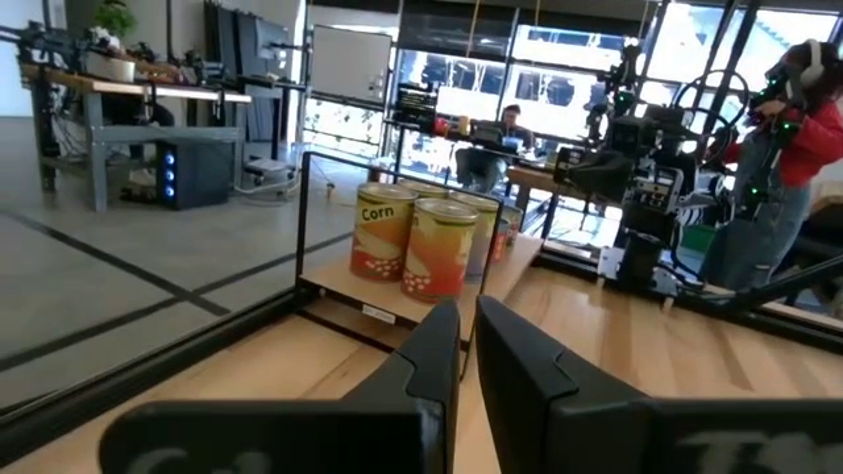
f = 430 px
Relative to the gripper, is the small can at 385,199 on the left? yes
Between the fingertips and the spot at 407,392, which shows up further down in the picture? the spot at 407,392
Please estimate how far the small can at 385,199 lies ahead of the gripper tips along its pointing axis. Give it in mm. 339 mm
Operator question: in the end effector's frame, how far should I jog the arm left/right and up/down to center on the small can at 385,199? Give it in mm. left 54 mm, down 57 mm
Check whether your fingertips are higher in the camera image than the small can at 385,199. no
